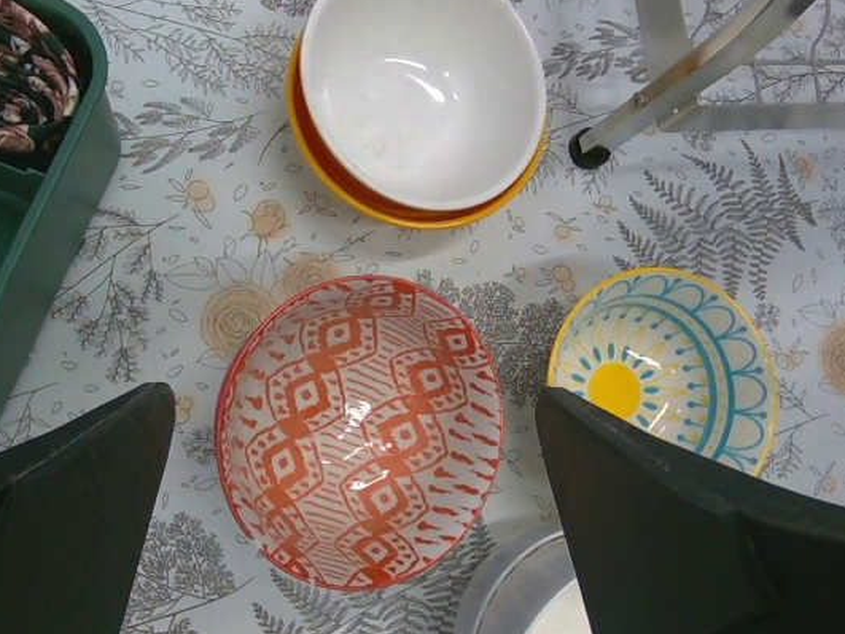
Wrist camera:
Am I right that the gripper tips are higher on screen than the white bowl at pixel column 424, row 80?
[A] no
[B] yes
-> A
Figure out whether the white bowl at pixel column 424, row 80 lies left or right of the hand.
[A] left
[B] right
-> B
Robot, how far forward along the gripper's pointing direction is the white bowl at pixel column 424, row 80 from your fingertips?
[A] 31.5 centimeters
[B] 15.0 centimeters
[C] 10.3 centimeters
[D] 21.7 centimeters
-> D
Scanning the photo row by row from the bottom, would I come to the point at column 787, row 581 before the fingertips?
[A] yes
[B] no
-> A
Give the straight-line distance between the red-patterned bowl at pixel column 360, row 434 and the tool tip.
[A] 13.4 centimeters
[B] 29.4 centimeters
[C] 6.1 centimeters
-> A
